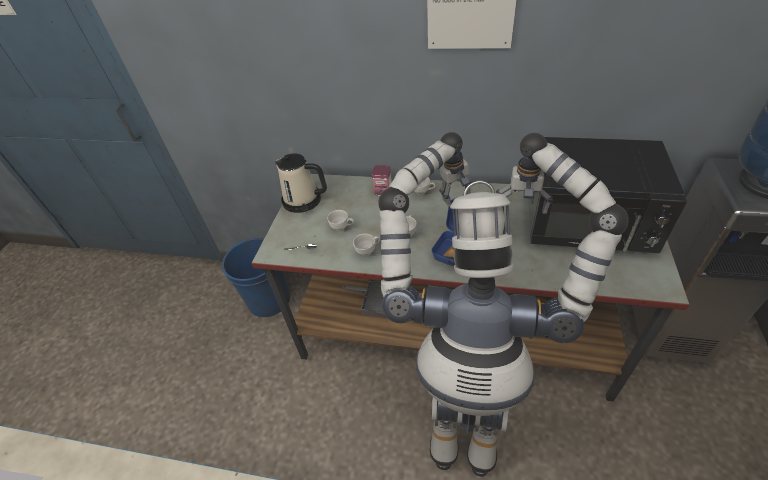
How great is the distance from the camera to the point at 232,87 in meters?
1.96

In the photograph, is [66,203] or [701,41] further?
[66,203]

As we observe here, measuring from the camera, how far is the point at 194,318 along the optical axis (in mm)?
2623

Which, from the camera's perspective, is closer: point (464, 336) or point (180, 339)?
point (464, 336)

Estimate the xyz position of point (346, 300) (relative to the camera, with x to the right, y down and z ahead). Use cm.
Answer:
(-19.5, 31.5, 230.9)

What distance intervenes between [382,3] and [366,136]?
1.867 feet

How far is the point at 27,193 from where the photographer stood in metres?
2.79

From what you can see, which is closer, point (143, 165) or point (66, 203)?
point (143, 165)

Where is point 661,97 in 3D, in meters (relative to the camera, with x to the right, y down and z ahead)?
(1.025, -0.526, 1.638)

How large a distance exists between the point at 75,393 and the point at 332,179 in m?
1.78

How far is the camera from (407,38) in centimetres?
166.0

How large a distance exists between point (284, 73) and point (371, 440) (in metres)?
1.67

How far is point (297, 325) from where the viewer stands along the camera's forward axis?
2225 millimetres

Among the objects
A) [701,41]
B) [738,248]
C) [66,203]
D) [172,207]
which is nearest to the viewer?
[701,41]

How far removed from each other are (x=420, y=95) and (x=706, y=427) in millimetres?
1917

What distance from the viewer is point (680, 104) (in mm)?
1643

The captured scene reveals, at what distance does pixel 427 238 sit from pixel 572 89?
789 millimetres

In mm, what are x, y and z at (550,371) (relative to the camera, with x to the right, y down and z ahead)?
(829, 654, 2207)

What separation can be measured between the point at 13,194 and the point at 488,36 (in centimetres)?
303.9

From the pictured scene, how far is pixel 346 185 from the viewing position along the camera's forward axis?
2.10m

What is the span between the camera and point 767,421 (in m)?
1.96

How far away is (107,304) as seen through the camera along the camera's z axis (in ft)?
9.04

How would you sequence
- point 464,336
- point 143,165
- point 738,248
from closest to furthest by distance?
point 464,336 < point 738,248 < point 143,165
